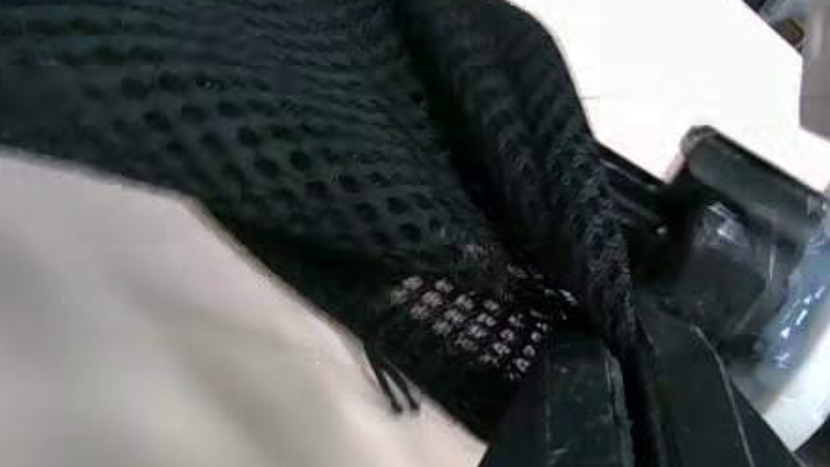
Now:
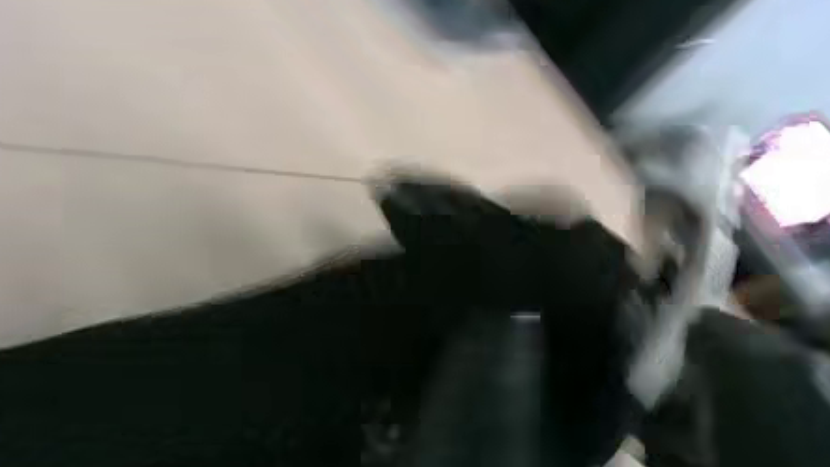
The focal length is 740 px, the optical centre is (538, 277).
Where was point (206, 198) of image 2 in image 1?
hidden
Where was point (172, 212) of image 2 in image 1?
hidden
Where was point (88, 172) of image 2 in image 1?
hidden
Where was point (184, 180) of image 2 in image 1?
hidden
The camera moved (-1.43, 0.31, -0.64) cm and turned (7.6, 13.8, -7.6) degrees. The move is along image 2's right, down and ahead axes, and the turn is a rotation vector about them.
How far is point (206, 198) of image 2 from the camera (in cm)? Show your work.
Match in image 1: hidden, so can't triangulate
Depth ≈ 27.1 cm
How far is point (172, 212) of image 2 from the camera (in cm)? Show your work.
Match in image 1: hidden, so can't triangulate
Depth ≈ 25.4 cm
